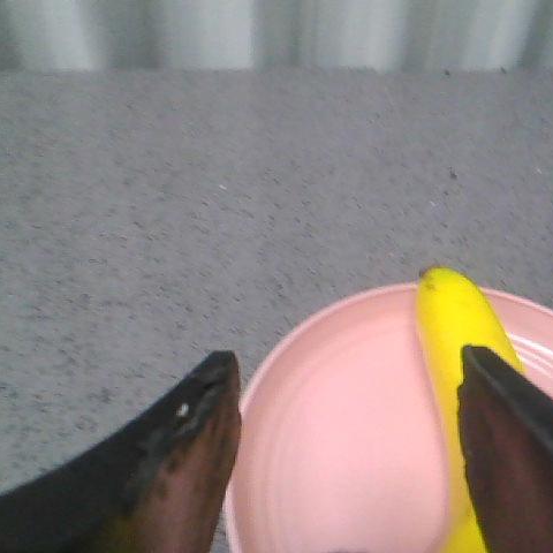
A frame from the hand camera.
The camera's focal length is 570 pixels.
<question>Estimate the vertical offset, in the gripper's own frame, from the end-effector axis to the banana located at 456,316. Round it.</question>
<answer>5 cm down</answer>
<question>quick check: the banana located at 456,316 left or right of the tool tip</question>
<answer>right</answer>
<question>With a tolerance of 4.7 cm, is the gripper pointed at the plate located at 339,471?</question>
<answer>no</answer>
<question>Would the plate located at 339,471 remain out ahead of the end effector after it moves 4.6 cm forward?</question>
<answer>yes</answer>
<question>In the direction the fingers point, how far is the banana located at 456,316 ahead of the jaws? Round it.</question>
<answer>around 14 cm</answer>
